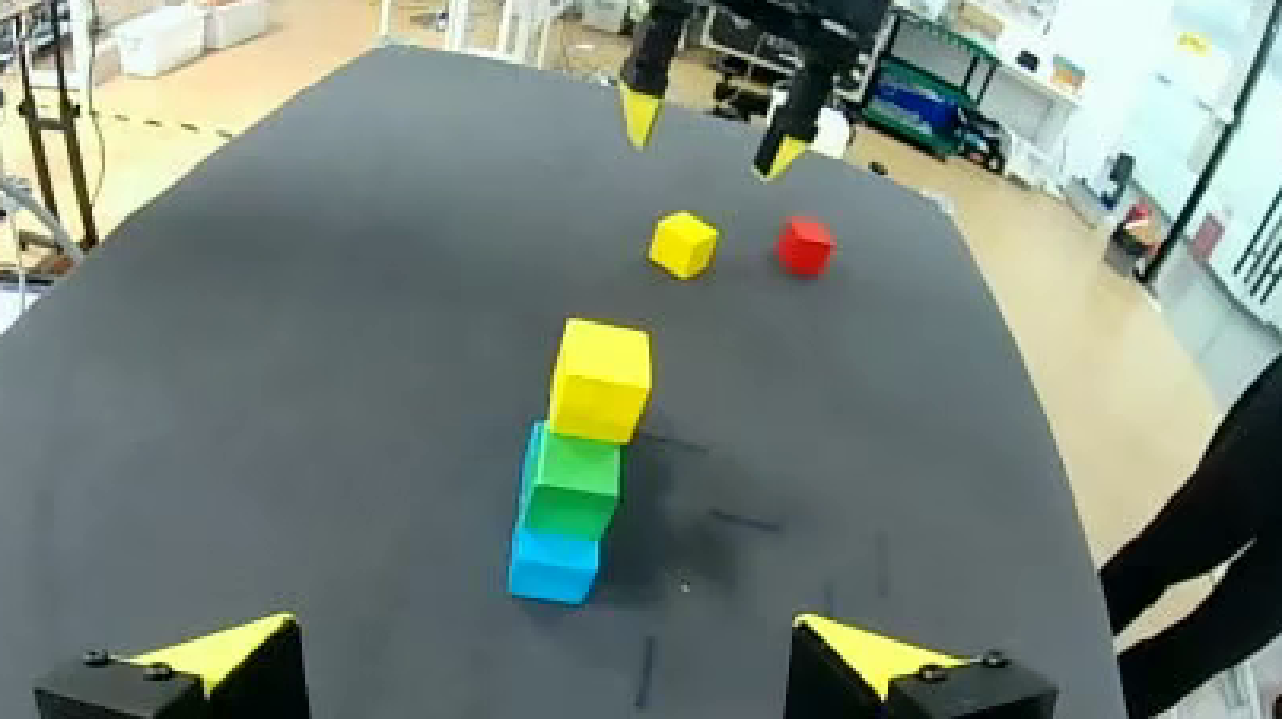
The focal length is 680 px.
Would a stick that only spans the distance from the camera to the red cube at x=800, y=246 be long enough to touch the green cube at x=567, y=475 from the camera?
[1] yes
[2] no
Answer: 1
If the two objects were slid sideways until they lined up along the camera's line of sight, which would block the other from view, the yellow cube at x=602, y=364 or the red cube at x=800, y=246?
[1] the red cube
[2] the yellow cube
Answer: 2
Which is horizontally closer to the image's right edge, the red cube at x=800, y=246 or the blue cube at x=555, y=571?
[1] the blue cube
[2] the red cube
Answer: 2
Placing cropped thumbnails of the green cube at x=567, y=475 and the red cube at x=800, y=246 side by side in their original left-to-right order, which would be at the left end, the green cube at x=567, y=475 or the red cube at x=800, y=246?
[1] the green cube
[2] the red cube
Answer: 1
Trimming the picture strip by strip from its top, does the blue cube at x=555, y=571 survive longer than the red cube at x=800, y=246?
[1] yes
[2] no
Answer: 1
